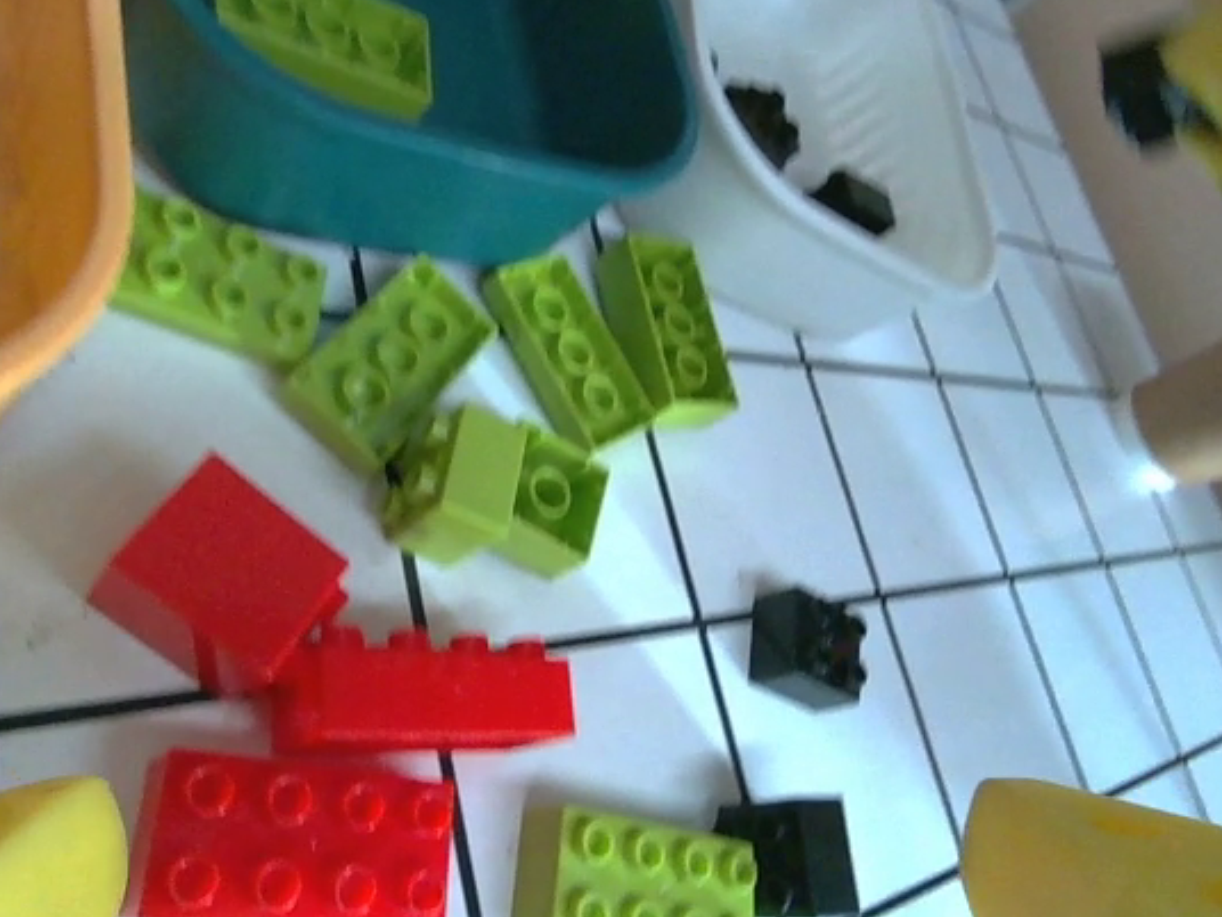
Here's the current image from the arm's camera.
the red lego near 220,585 real width (centimeters)	3.8
depth of the red lego near 220,585 (centimeters)	18.0
the dark teal tray depth value (centimeters)	31.2
range the dark teal tray near 564,112 to the red lego near 220,585 (centimeters)	21.3
